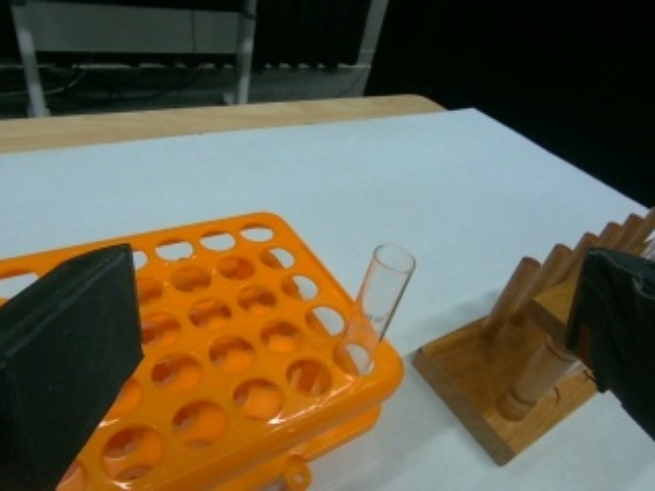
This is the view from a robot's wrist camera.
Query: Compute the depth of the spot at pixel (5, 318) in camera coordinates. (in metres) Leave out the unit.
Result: 0.06
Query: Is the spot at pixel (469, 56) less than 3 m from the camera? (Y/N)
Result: Y
